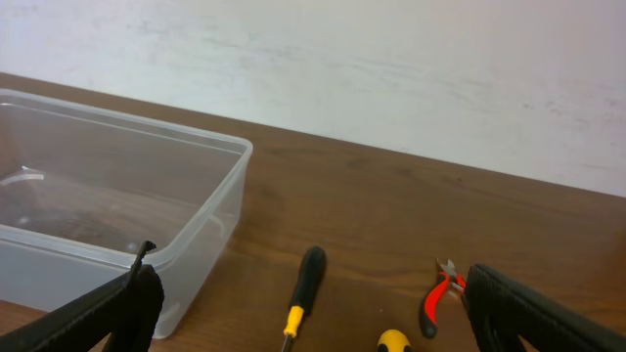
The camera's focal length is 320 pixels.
Question: Based on the photo, which is closer to the gripper's fingertips: the pliers at x=448, y=278 or the screwdriver at x=314, y=259?
Answer: screwdriver

Question: is the gripper right of the box at x=118, y=180? Return a boolean.
Answer: true

Question: For reaching the box at x=118, y=180, does the pliers at x=448, y=278 go up or down in the picture?
Answer: up

